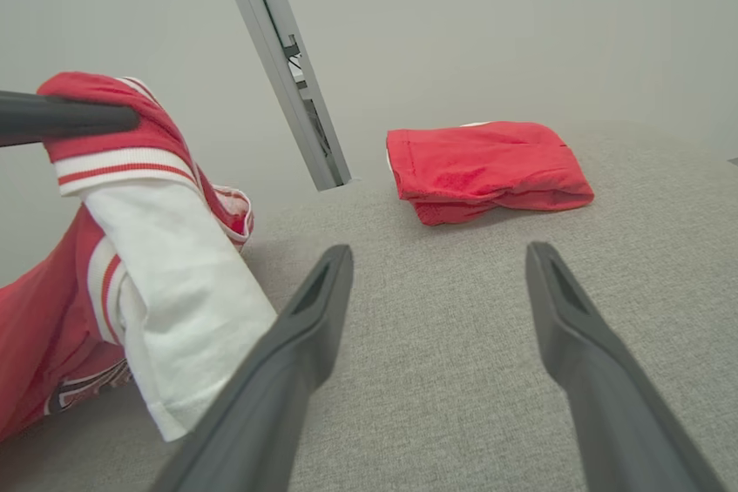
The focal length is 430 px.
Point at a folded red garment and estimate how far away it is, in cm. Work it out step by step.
Location: (487, 171)
Endpoints: (395, 179), (578, 163)
Span in pixels = sqrt((578 - 395)^2 + (179 - 163)^2) = 184 px
Real span ≈ 14.6 cm
Depth = focal length * real span / span in pixels = 430 * 14.6 / 184 = 34.1 cm
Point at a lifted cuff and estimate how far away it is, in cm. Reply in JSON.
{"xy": [125, 158], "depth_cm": 18.1}
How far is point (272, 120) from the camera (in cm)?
73.3
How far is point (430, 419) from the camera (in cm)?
20.9
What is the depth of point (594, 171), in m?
0.389
